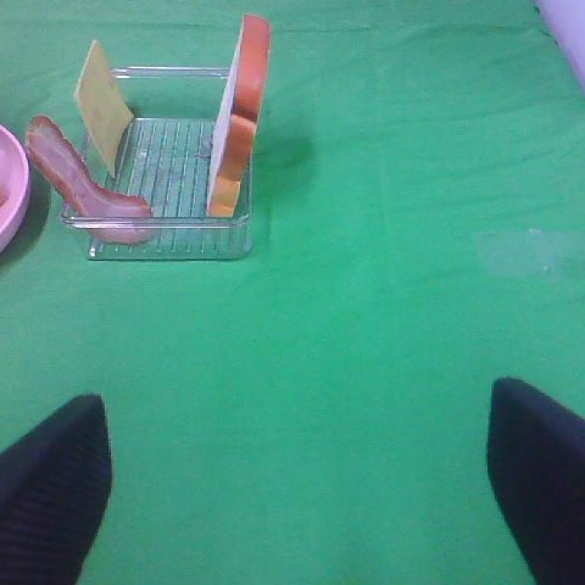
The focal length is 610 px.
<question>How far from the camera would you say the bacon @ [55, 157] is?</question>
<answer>428 mm</answer>
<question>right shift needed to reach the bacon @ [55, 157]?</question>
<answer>No</answer>
